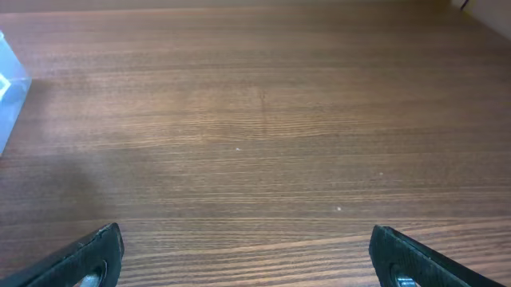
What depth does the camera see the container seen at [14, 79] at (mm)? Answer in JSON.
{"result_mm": 338}
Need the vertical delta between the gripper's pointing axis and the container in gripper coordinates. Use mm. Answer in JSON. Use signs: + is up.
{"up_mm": 7}
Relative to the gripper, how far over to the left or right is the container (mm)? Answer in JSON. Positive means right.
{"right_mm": -316}
